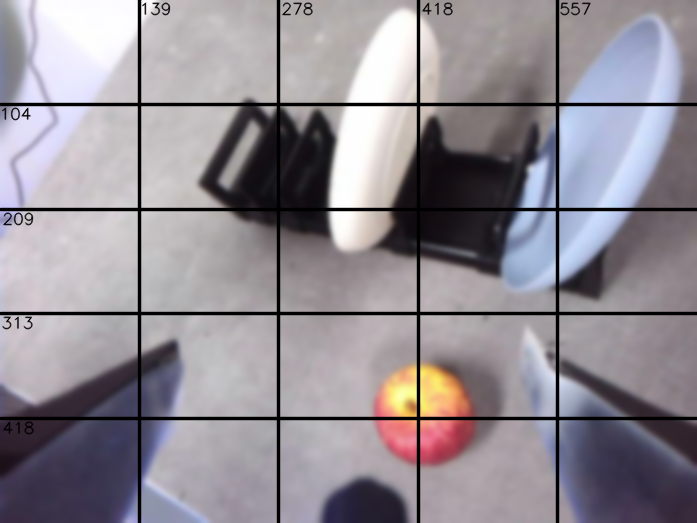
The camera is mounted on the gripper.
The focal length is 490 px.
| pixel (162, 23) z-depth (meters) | 0.894 |
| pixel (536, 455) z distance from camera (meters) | 0.362 |
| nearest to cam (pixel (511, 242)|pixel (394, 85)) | pixel (394, 85) |
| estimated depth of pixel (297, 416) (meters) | 0.089 |
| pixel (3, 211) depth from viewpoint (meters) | 1.018 |
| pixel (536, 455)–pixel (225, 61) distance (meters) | 0.684 |
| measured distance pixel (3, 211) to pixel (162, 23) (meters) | 0.517 |
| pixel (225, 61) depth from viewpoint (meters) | 0.757 |
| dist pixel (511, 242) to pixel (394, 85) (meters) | 0.171 |
